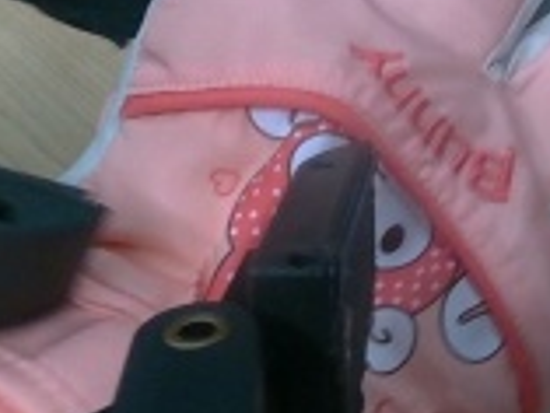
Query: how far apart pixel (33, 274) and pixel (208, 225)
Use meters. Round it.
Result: 0.02 metres.
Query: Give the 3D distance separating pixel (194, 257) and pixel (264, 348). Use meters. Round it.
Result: 0.03 metres.
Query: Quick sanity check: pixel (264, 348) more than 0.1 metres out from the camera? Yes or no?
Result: No.
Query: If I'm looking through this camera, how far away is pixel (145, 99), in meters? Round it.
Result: 0.11 metres.
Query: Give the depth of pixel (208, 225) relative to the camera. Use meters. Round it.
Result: 0.10 metres.
